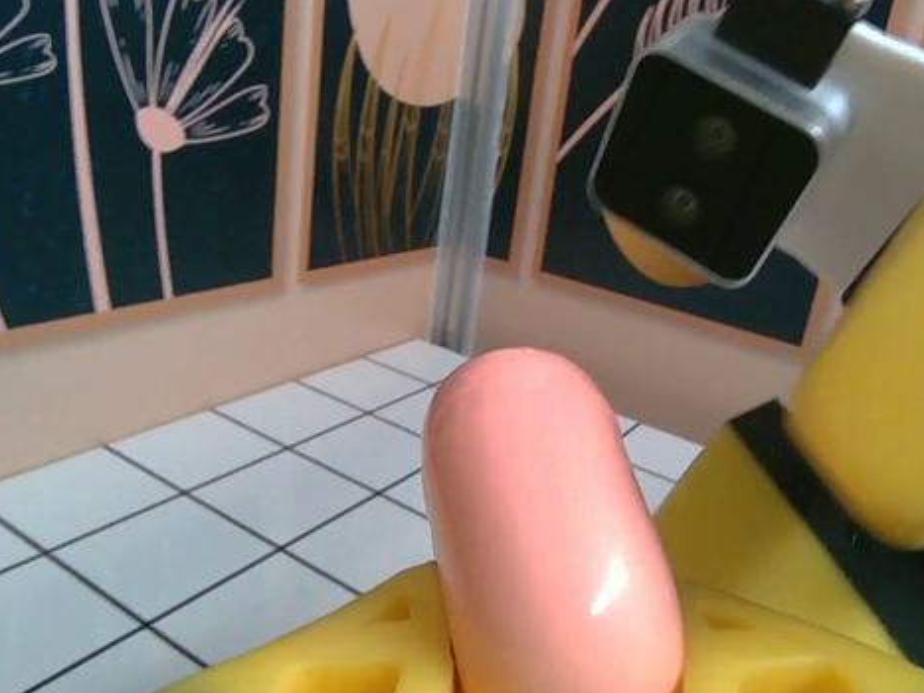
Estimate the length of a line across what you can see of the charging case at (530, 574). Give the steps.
Real span: about 2.0 cm
Edges: (441, 591), (663, 551)
Apparent span = sqrt((663 - 441)^2 + (591 - 551)^2) = 226 px
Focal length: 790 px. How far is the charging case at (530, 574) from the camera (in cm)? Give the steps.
Distance = focal length * real span / apparent span = 790 * 2.0 / 226 = 7.0 cm
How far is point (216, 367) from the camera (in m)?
0.694
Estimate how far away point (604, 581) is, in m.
0.064
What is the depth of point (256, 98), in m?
0.651
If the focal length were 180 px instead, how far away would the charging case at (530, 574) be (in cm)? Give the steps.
Distance = focal length * real span / apparent span = 180 * 2.0 / 226 = 1.6 cm
